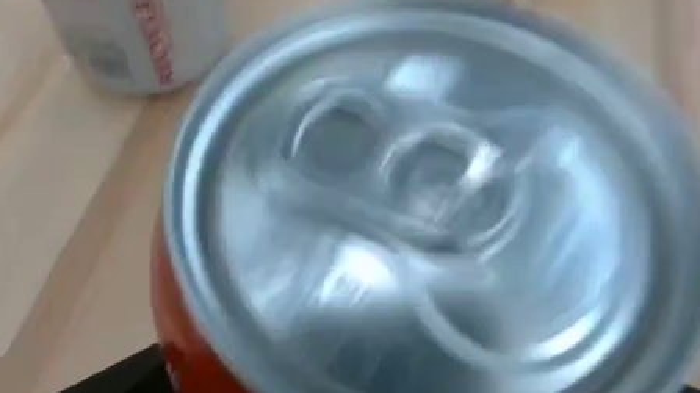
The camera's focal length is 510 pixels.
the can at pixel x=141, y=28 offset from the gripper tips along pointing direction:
9.5 centimetres.
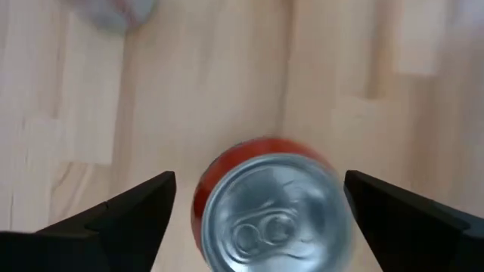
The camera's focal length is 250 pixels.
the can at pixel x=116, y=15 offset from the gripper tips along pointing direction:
9.6 centimetres.
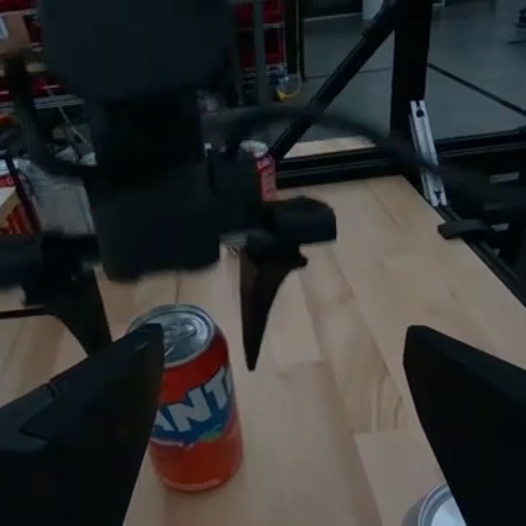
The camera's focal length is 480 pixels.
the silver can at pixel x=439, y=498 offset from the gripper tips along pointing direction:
4.5 centimetres.
